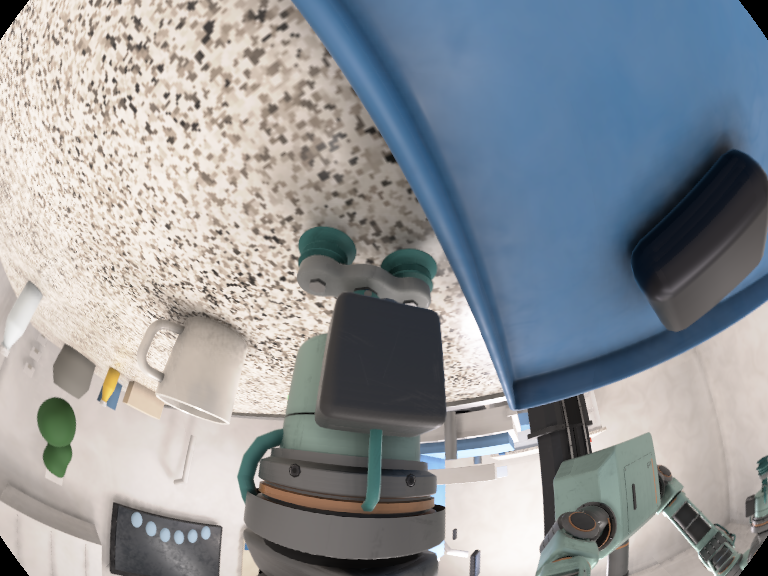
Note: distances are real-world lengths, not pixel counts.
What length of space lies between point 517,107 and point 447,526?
15.624 ft

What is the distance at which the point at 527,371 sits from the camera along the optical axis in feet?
0.978

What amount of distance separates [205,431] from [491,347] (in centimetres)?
254.5

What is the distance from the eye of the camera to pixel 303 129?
11.4 centimetres

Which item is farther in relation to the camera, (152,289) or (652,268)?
(152,289)

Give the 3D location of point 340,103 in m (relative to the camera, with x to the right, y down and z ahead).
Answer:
(-0.020, -0.083, 0.104)

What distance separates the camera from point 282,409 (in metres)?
0.528

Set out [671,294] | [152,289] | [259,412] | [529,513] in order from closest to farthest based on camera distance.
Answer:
[671,294] → [152,289] → [259,412] → [529,513]

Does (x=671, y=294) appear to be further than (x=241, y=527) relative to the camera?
No

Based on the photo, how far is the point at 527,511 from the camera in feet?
8.555

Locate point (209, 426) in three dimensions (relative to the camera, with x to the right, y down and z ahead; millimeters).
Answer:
(-1499, 1190, 1826)

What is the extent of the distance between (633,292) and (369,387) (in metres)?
0.258

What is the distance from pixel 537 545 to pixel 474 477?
328.1cm

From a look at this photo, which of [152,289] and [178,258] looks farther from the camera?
[152,289]

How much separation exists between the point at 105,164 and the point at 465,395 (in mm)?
501

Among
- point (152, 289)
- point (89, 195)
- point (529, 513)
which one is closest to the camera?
point (89, 195)

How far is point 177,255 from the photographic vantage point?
0.181 m

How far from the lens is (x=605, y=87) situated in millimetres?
72

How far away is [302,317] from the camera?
0.238 metres

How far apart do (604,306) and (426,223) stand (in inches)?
7.39

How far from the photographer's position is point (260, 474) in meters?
0.067

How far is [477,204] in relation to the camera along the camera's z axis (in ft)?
0.434

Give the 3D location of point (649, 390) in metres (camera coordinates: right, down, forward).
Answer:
(4.049, 1.563, 2.588)
